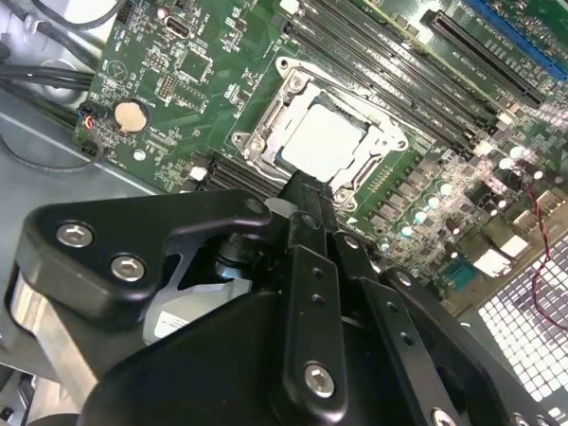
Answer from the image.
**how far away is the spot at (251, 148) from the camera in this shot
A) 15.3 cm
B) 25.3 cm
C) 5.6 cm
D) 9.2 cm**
B

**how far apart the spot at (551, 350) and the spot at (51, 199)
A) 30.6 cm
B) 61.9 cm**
A

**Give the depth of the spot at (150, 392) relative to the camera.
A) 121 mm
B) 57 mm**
B

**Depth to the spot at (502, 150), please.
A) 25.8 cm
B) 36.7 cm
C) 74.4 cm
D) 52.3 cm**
A

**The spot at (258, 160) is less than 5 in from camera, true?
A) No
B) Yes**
A

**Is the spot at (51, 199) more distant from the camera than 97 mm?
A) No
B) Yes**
B

